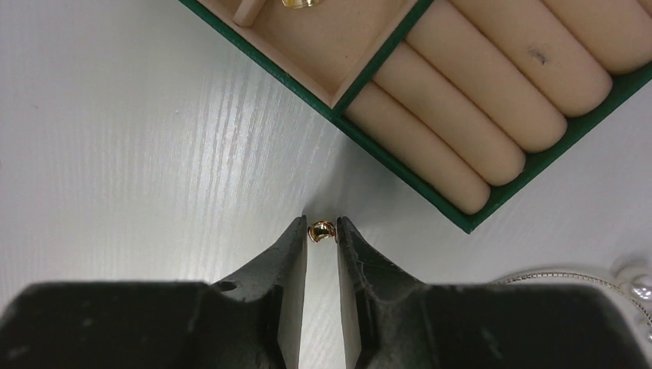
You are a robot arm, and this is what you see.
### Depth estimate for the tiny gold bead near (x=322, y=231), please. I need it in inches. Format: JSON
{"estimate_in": 5.9}

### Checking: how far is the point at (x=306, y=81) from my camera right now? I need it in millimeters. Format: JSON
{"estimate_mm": 111}

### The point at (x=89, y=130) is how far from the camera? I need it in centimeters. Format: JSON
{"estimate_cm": 14.4}

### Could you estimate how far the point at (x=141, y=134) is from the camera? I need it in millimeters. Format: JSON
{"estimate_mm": 143}

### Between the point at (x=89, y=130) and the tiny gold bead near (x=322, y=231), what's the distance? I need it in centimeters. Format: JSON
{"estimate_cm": 11.2}

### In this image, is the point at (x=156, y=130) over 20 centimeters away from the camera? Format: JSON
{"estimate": false}

